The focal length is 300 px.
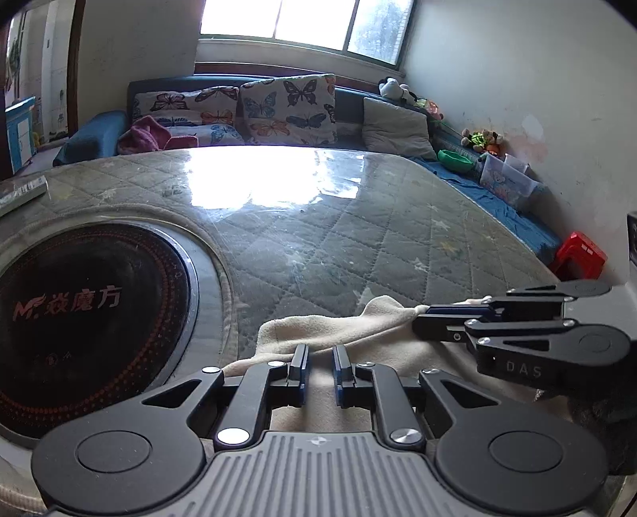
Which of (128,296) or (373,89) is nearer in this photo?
(128,296)

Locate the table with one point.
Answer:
(319, 239)

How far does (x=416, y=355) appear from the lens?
7.00 inches

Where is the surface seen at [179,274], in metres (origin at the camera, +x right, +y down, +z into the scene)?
(-0.114, -0.005, 0.219)

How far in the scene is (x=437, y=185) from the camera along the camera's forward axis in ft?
1.708

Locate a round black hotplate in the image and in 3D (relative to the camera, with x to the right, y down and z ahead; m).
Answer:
(80, 310), at (-0.181, 0.023, 0.167)

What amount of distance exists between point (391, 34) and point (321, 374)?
335.8 cm

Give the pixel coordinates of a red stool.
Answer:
[581,255]

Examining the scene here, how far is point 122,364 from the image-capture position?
15.1 centimetres

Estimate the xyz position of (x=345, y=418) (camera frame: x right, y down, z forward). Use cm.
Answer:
(1.3, 7.2, 14.2)

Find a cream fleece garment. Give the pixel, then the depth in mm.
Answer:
(358, 330), 178 mm

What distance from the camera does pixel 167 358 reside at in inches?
6.45

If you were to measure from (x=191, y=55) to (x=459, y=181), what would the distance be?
6.092 feet

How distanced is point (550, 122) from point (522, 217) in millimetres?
771

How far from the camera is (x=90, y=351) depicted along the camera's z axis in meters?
0.149

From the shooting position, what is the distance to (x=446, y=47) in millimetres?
1879

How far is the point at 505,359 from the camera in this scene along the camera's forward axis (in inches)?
4.74

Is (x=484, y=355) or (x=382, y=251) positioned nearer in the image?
(x=484, y=355)

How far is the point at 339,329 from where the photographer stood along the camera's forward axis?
0.589 ft

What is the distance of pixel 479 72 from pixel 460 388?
8.795 ft

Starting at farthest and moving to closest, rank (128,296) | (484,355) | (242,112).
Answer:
1. (242,112)
2. (128,296)
3. (484,355)
